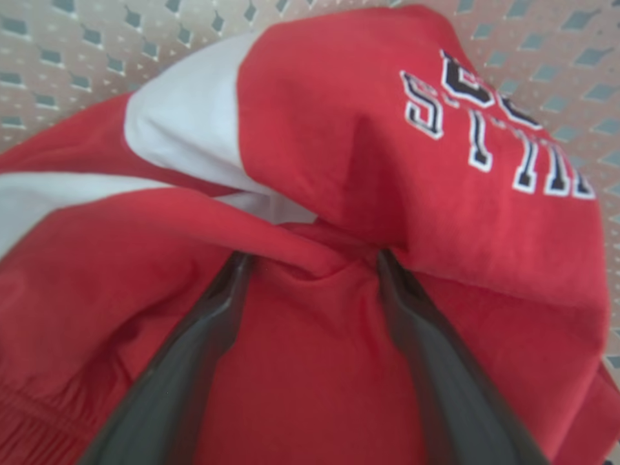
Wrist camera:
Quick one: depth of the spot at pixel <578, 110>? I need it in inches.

It's about 4.4 in away.

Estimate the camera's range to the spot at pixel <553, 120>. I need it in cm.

Close to 12.1 cm.

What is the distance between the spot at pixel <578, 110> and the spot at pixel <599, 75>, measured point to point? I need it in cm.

They're about 1.4 cm apart.

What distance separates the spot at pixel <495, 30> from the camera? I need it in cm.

I'd estimate 11.8 cm.

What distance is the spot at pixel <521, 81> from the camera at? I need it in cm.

Looks like 12.2 cm.

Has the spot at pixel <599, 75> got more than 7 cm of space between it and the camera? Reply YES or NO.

YES

